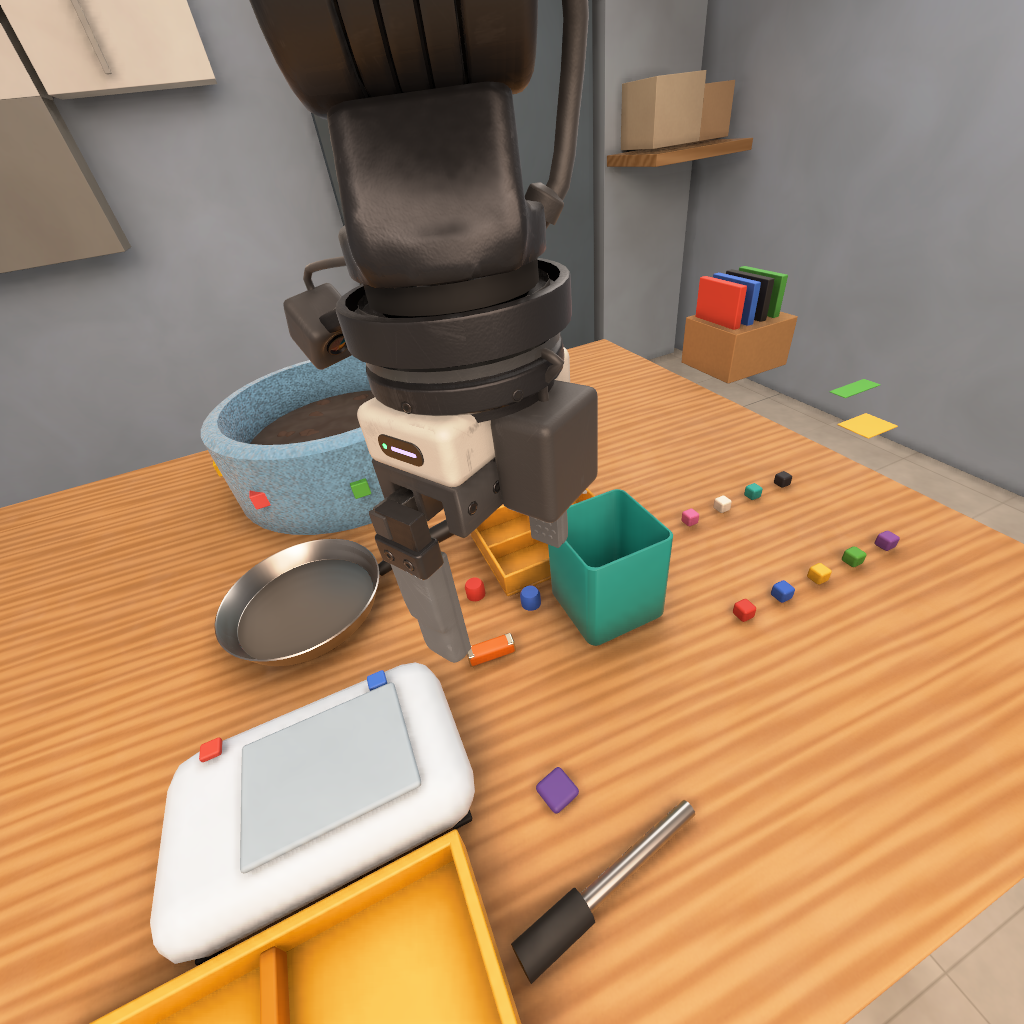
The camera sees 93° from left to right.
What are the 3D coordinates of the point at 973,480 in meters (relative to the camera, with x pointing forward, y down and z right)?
(1.676, -0.109, 1.599)

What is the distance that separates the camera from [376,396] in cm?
14.8

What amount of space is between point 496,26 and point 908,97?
223.3cm

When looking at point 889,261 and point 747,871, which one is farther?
point 889,261

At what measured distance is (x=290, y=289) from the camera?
2.022 meters

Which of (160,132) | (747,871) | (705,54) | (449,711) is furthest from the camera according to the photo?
(705,54)

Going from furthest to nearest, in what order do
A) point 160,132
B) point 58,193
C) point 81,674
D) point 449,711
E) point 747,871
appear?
point 160,132
point 58,193
point 81,674
point 449,711
point 747,871

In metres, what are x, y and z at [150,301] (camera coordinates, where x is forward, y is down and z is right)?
(1.858, -0.809, -1.390)

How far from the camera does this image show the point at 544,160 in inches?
81.39

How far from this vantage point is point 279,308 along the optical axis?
80.41 inches

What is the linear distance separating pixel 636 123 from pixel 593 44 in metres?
0.342

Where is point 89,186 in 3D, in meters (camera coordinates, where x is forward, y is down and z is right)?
(1.515, -1.020, -1.324)

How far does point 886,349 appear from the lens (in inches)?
71.46

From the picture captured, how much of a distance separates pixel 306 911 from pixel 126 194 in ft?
7.459

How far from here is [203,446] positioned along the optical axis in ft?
7.256

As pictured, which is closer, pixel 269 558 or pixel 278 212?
pixel 269 558

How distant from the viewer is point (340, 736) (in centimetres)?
36.6

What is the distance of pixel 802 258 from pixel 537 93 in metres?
1.263

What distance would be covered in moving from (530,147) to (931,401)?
184.1 centimetres

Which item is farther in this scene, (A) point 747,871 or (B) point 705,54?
(B) point 705,54

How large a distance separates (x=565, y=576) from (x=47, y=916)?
468 mm

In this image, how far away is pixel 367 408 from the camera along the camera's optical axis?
0.149 meters

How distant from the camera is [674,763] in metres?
0.385
